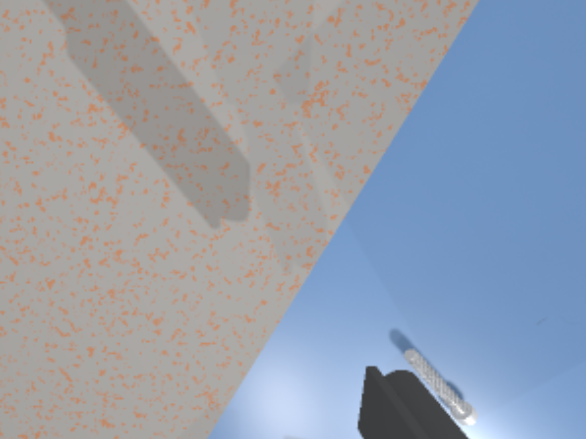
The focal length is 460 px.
Is point (99, 300) less than 0.048m away from where the picture was taken? True or false? Answer: false
What's the distance from my viewpoint to the bolt @ (441, 388)? [m] Just the number. Answer: 0.152
Which one is deeper in the image, point (569, 270) or point (205, 406)? Answer: point (569, 270)
